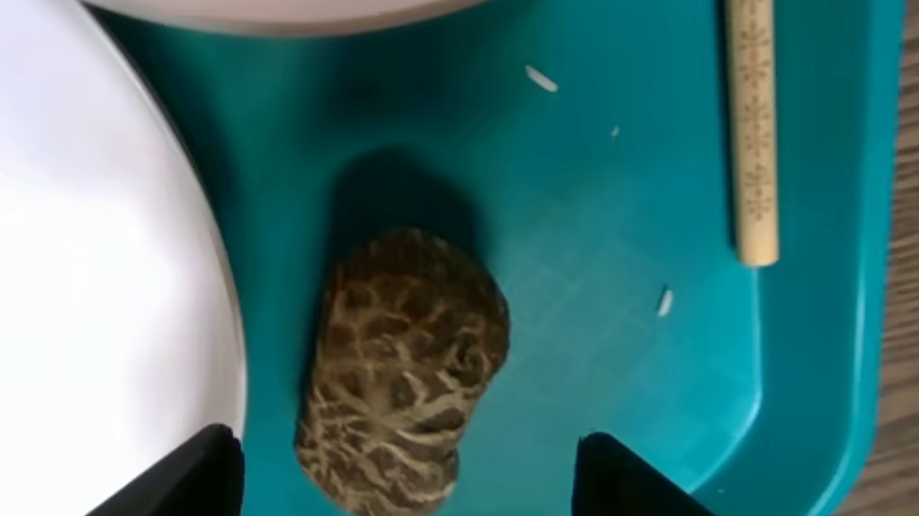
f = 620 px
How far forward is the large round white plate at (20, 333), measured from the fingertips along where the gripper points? 3.3 cm
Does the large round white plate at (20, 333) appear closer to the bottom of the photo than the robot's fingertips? no
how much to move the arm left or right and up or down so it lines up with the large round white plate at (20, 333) 7.8 cm left; 0.0 cm up
